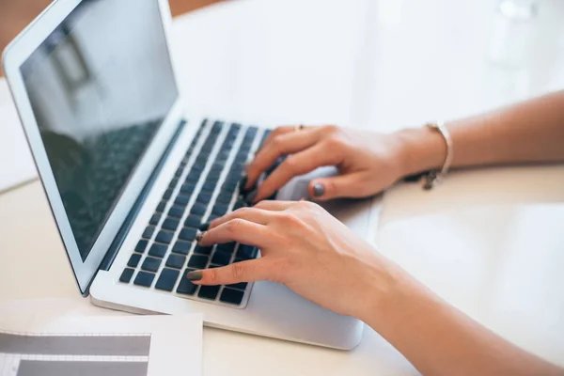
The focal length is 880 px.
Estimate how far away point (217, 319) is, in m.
0.829
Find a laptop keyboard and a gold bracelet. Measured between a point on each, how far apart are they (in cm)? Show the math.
Laptop keyboard: at (193, 210), depth ≈ 93.6 cm
Gold bracelet: at (447, 160), depth ≈ 101.1 cm
Difference across the image ≈ 28.9 cm
Depth difference = 101.1 - 93.6 = 7.5 cm
Straight-line distance = √(difference across the image² + depth difference²) = √(28.9² + 7.5²) = 29.9 cm
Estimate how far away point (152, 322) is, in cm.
82.7
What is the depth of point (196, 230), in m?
0.910
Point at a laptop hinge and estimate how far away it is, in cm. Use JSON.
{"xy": [137, 205], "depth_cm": 93.4}
